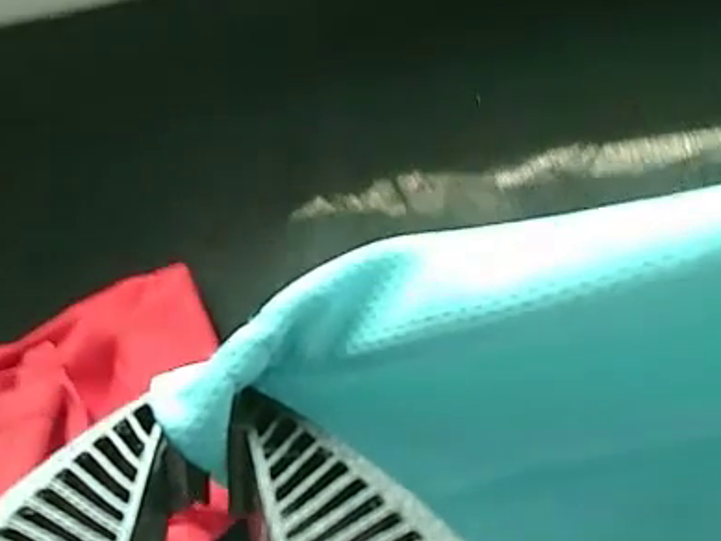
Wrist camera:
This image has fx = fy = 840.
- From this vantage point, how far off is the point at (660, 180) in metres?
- 0.428 m
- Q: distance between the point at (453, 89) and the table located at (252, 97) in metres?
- 0.122 m
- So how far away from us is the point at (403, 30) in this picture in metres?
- 0.516 m
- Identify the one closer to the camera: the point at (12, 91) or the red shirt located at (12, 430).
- the red shirt located at (12, 430)
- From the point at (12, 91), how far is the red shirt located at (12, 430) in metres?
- 0.271 m
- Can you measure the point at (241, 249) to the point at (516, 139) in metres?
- 0.157 m
